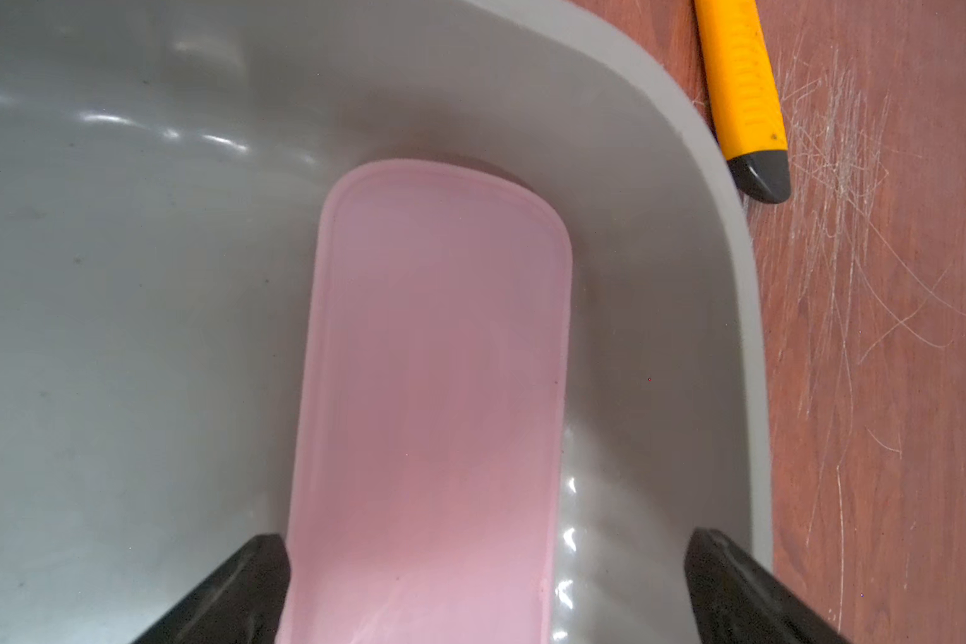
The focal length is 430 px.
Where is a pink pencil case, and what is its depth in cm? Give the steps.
Pixel: (428, 405)
Edge pixels: (298, 428), (561, 445)
Size in the image = sqrt((561 - 298)^2 + (445 - 428)^2) = 264 px
Physical size: about 8.1 cm
Distance = focal length * physical size / size in the image = 430 * 8.1 / 264 = 13.2 cm
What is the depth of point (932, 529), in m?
0.29
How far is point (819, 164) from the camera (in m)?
0.24
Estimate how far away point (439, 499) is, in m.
0.12
